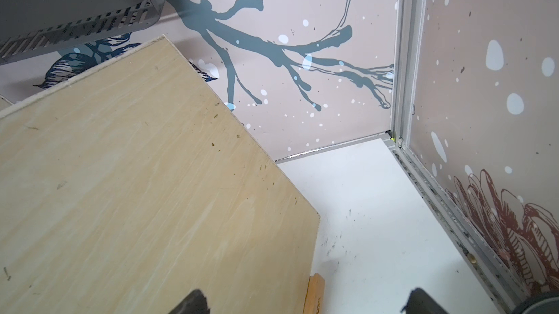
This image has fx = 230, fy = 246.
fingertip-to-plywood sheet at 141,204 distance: 14.7 cm
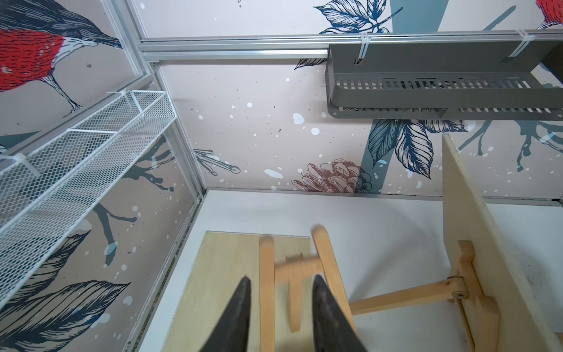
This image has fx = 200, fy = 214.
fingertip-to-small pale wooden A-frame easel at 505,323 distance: 28.1 cm
